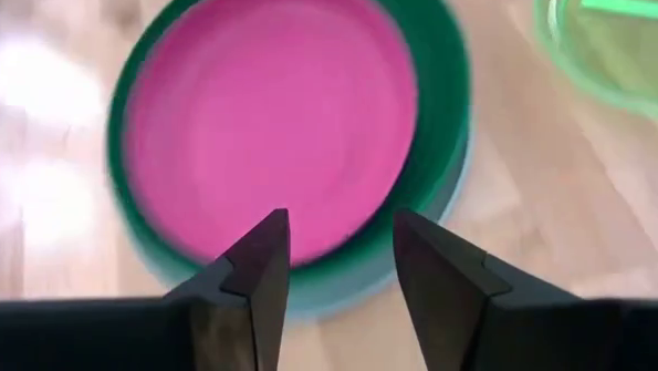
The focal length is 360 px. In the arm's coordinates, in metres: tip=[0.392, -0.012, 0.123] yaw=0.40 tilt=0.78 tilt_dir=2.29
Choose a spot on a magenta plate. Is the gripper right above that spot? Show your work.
Magenta plate: at (270, 116)
Spot straight below the gripper: (378, 270)
Gap right in the image: about -0.064 m
Gap up in the image: about 0.103 m
Image right, in the arm's axes = (cos(yaw), sin(yaw)) = (cos(0.40), sin(0.40)) = (0.921, 0.389)
Image up, in the arm's axes = (-sin(yaw), cos(yaw)) = (-0.389, 0.921)
Move = gap right * image right + gap up * image up = -0.064 * (0.921, 0.389) + 0.103 * (-0.389, 0.921) = (-0.099, 0.070) m
Target = tip + move = (0.392, -0.012) + (-0.099, 0.070) = (0.293, 0.058) m
Length of the move = sqrt((-0.099)^2 + 0.070^2) = 0.121 m
Lined up (within 0.02 m)? 0.121 >= 0.02, so no
